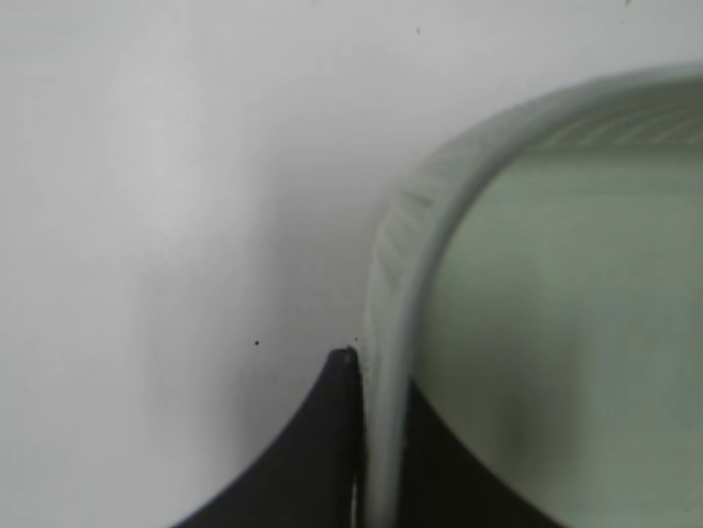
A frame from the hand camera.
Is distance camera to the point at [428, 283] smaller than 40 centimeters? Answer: Yes.
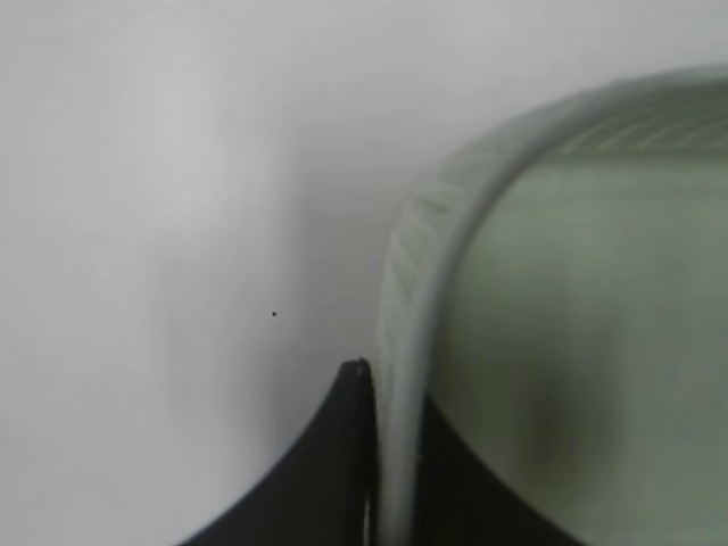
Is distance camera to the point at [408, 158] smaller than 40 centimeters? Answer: Yes.
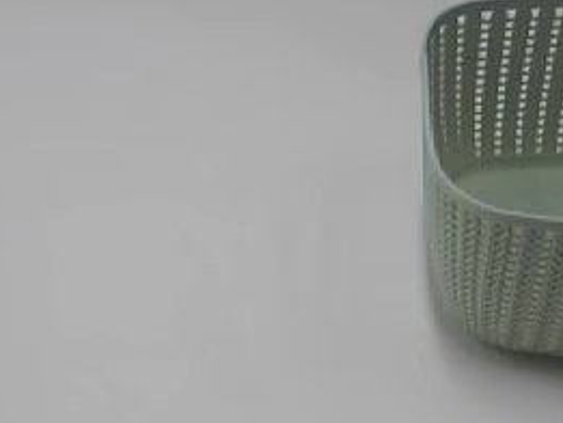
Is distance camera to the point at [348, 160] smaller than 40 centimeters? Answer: No.
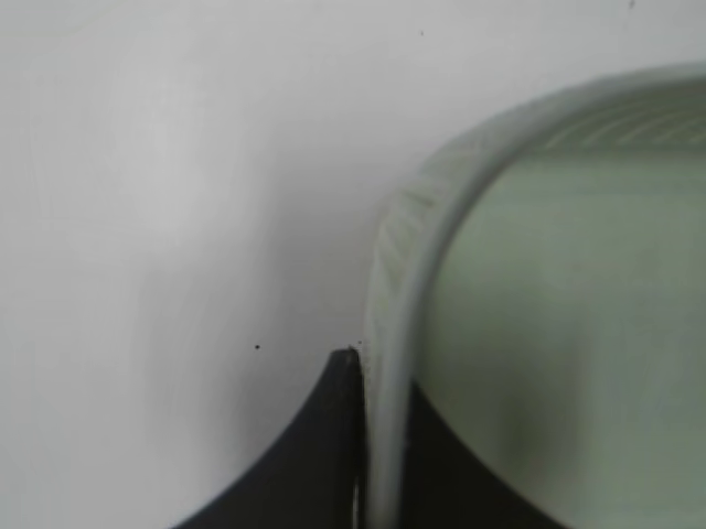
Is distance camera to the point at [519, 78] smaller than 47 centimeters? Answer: Yes.
